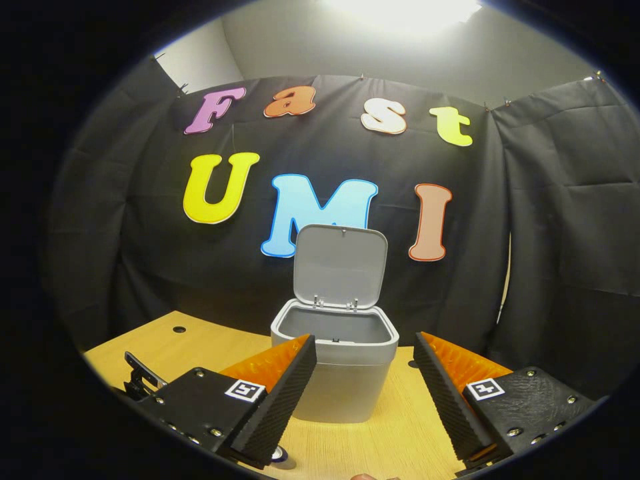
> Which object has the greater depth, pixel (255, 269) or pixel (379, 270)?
pixel (255, 269)
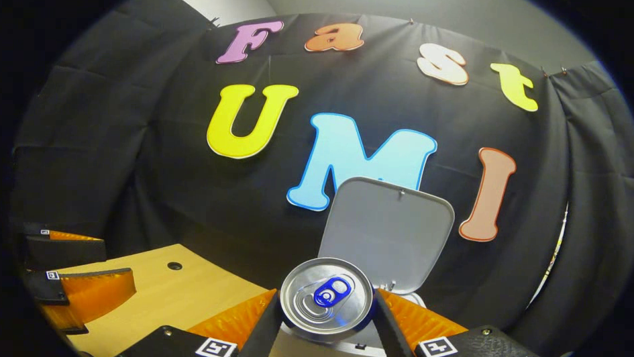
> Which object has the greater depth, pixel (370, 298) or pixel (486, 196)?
pixel (486, 196)
